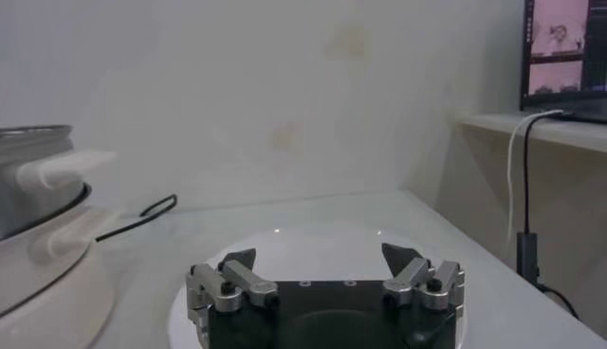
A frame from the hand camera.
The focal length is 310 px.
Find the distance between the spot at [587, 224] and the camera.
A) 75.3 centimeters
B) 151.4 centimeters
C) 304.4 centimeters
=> A)
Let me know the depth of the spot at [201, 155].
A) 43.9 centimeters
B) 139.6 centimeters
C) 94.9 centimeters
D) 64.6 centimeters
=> D)
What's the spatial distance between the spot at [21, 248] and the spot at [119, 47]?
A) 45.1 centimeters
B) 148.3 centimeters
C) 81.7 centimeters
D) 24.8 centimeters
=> A)
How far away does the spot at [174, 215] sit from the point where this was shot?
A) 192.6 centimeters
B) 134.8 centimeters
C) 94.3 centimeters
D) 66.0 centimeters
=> D)
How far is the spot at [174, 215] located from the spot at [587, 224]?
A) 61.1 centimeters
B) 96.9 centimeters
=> B)
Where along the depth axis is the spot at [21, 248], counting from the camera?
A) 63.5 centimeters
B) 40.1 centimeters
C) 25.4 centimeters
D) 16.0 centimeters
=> C)
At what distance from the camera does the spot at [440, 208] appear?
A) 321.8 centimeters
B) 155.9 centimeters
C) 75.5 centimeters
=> C)
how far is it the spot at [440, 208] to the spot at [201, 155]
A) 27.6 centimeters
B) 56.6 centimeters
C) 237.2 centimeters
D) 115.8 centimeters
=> B)
